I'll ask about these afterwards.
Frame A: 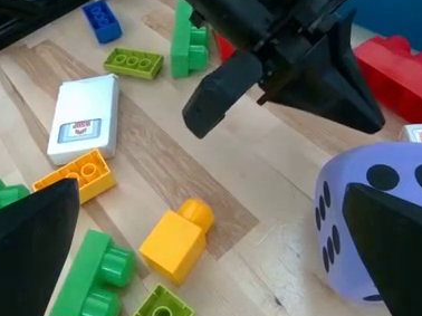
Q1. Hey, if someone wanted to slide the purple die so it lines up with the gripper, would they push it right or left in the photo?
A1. left

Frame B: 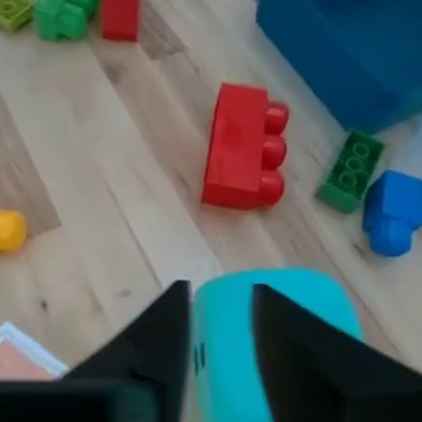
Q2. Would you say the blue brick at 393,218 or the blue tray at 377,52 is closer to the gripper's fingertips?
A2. blue brick

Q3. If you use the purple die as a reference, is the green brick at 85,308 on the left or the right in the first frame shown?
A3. left

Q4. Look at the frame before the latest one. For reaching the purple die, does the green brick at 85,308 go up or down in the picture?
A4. up

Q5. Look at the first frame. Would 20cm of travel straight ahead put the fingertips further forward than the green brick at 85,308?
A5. yes

